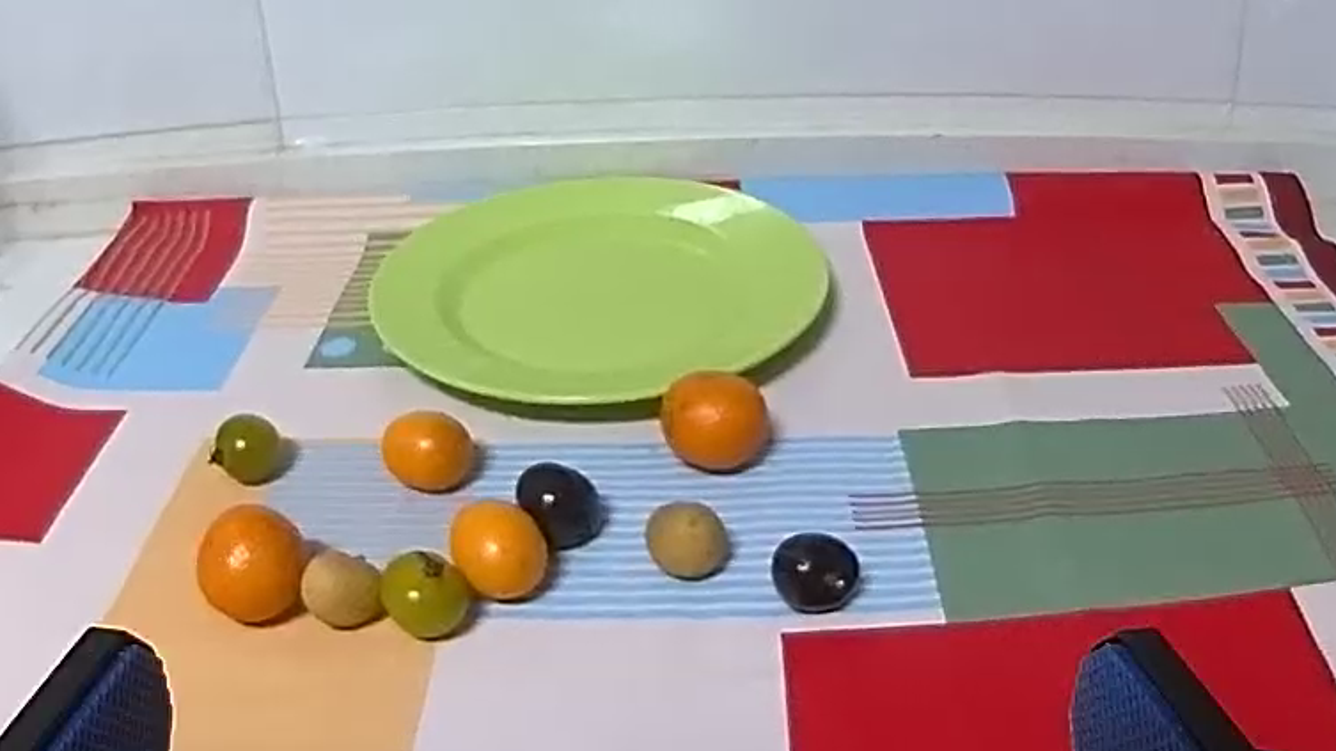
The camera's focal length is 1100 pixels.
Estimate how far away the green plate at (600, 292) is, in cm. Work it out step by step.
Real size ≈ 21.8 cm
Edge pixels: (369, 307), (832, 286)
Size in pixels = √((832 - 369)² + (307 - 286)²) = 463 px
Depth = focal length · real size / size in pixels = 1100 · 21.8 / 463 = 51.8 cm
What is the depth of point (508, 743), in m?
0.31
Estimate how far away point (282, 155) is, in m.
0.64
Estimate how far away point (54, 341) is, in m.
0.52
